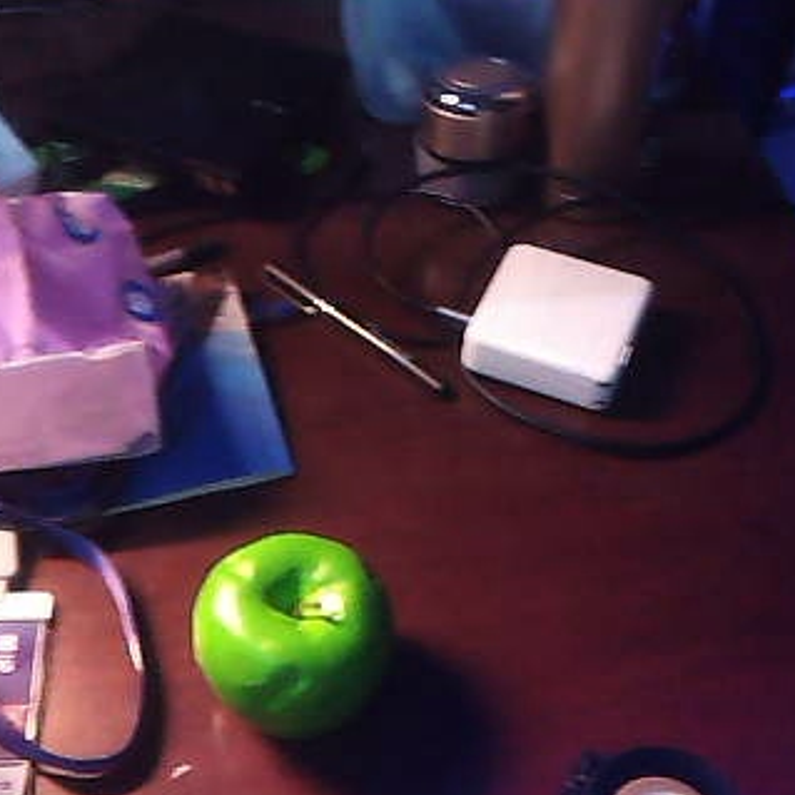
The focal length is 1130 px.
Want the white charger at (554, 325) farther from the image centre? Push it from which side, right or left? left
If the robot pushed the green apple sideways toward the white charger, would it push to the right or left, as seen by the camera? right
